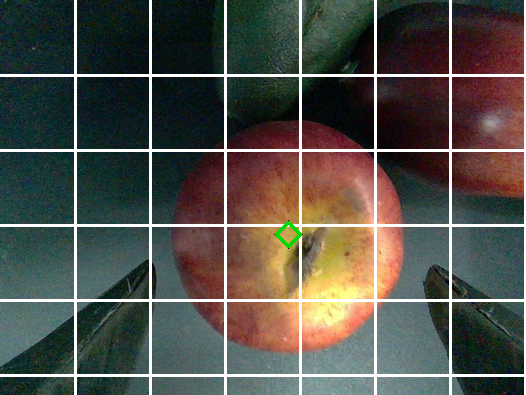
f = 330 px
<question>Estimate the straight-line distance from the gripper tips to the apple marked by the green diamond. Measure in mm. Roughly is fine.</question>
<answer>Something like 24 mm.</answer>
